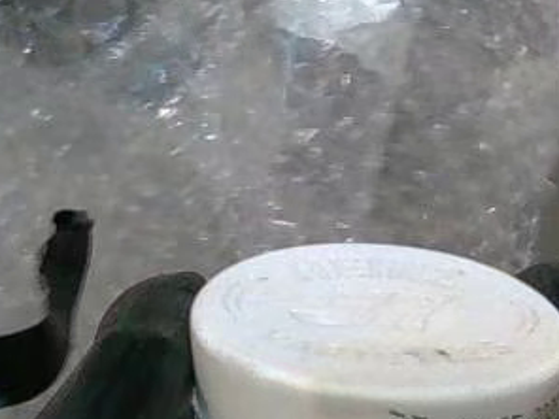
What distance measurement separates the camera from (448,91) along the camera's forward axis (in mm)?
242

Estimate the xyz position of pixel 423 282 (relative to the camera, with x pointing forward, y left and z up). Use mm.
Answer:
(81, -15, -8)

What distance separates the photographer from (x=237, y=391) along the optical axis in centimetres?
6.2

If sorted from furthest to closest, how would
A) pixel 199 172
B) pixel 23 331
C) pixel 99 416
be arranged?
pixel 199 172
pixel 23 331
pixel 99 416

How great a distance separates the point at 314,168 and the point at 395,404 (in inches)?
5.52

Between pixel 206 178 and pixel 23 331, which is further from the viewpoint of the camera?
pixel 206 178

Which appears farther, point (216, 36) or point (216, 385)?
point (216, 36)

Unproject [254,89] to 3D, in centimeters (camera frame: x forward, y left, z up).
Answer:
(17.9, 0.6, 2.7)

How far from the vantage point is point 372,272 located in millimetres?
84

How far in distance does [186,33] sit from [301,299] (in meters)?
0.103

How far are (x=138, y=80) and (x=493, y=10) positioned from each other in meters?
0.144

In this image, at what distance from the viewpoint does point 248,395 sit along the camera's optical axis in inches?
2.42

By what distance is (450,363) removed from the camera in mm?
62

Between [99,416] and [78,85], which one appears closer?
[99,416]

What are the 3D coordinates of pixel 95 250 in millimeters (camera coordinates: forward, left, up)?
(158, 38, -9)

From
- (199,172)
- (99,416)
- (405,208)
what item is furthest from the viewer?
(405,208)

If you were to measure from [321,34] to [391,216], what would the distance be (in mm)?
63

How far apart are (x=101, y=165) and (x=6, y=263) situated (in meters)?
0.027

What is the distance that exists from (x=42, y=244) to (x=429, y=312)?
0.322 ft

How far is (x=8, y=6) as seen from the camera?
0.463ft

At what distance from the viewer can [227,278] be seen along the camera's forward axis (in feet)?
0.268

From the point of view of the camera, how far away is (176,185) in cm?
16.9

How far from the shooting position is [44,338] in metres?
0.149
